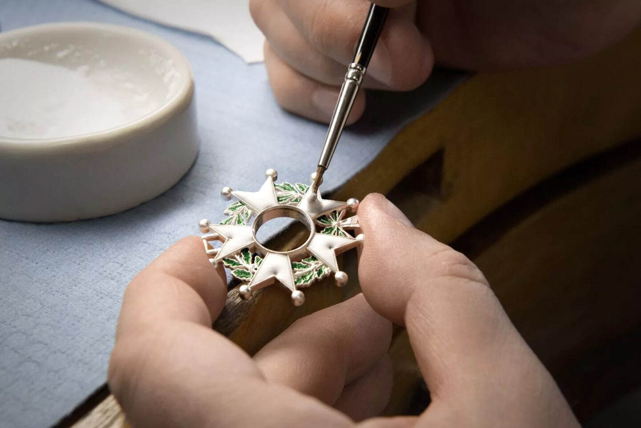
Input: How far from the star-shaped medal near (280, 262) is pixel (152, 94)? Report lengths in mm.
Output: approx. 78 millimetres
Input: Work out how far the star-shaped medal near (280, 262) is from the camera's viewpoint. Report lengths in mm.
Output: approx. 213 millimetres
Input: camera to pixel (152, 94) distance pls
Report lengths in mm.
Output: approx. 259 millimetres
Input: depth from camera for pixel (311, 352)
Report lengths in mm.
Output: approx. 205 millimetres
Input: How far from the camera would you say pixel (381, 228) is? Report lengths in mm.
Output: approx. 207 millimetres
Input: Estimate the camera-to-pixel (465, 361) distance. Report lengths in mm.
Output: approx. 181 millimetres
